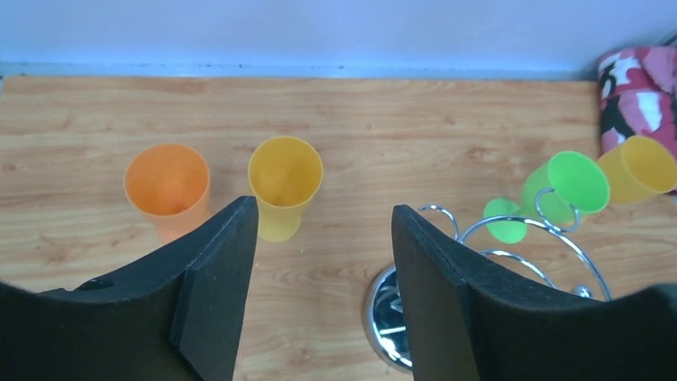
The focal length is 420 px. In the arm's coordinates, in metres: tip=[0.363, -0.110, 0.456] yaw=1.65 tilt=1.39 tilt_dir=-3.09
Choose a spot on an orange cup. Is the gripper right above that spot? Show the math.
Orange cup: at (168, 171)
Where the gripper would land: (265, 341)
Error right in the picture ≈ -0.131 m
Error up in the picture ≈ 0.161 m
Picture right, in the arm's axes = (cos(yaw), sin(yaw)) = (cos(1.65), sin(1.65)) = (-0.079, 0.997)
Picture up, in the arm's axes = (-sin(yaw), cos(yaw)) = (-0.997, -0.079)
Move = error right * picture right + error up * picture up = -0.131 * (-0.079, 0.997) + 0.161 * (-0.997, -0.079) = (-0.150, -0.143) m
Target = tip + move = (0.363, -0.110) + (-0.150, -0.143) = (0.213, -0.253) m
Length of the move = sqrt((-0.150)^2 + (-0.143)^2) = 0.207 m
Lined up (within 0.02 m)? 0.207 >= 0.02, so no
